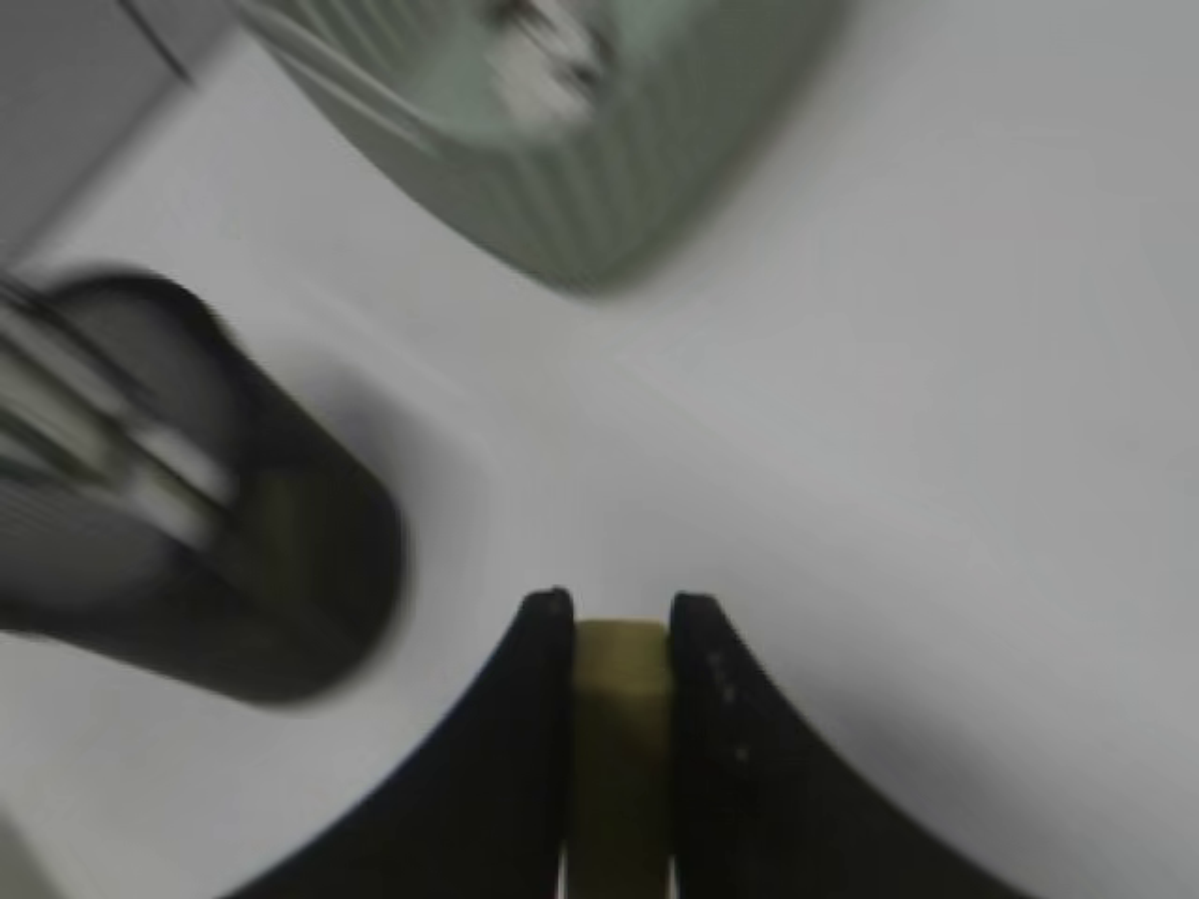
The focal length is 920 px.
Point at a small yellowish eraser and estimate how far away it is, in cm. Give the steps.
Position in the image: (619, 722)
Endpoints: (574, 759), (669, 759)
Size in the image = 669 - 574 = 95 px
Real size ~ 1.0 cm
Depth = focal length * real size / size in the image = 920 * 1.0 / 95 = 9.7 cm
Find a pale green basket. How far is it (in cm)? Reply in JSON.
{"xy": [577, 210], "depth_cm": 25.6}
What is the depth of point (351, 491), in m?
0.27
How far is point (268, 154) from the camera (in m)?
0.34
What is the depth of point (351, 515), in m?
0.27
